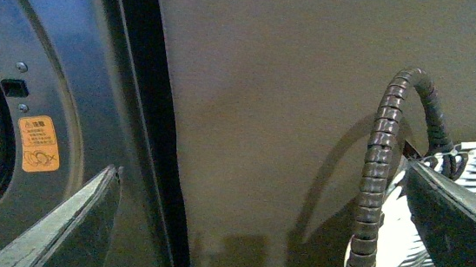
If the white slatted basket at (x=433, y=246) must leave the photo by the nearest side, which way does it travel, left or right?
right
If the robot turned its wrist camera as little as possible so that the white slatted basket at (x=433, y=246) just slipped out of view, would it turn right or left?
left
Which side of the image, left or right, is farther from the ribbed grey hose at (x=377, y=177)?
left
